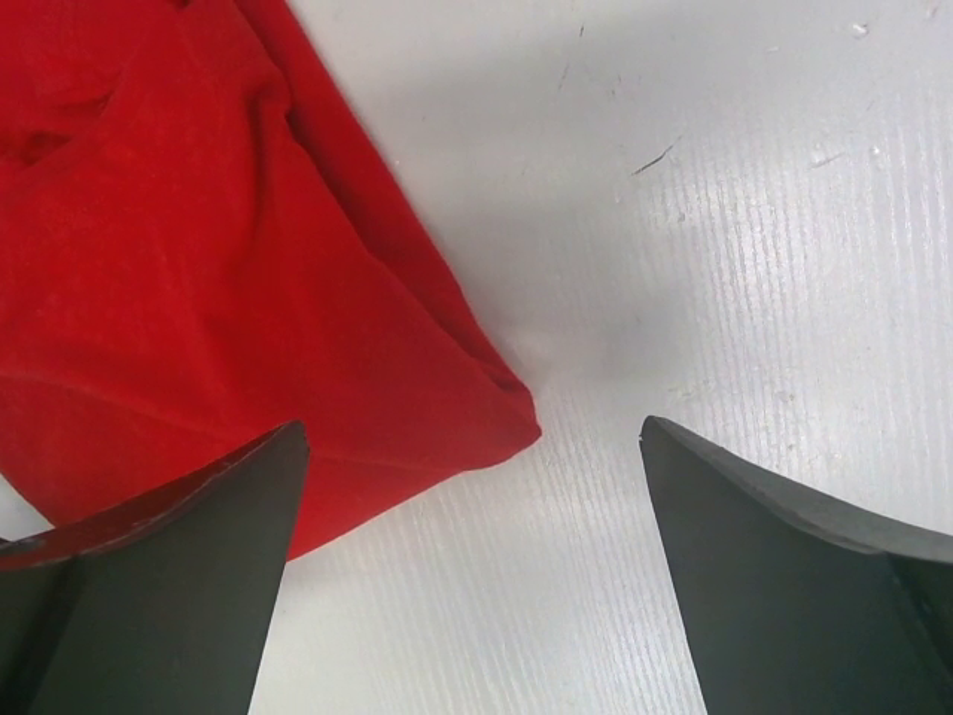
[request] How far the fingers are from the red cloth at (224, 274)? Round it. Tell me briefly.
[reply] Approximately 0.12 metres.
